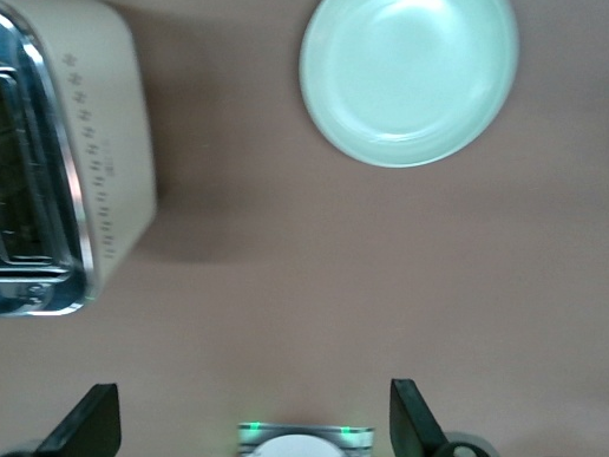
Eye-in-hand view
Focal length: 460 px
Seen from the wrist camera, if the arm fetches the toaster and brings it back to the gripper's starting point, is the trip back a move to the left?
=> no
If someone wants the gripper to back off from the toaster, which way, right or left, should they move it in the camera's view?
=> right
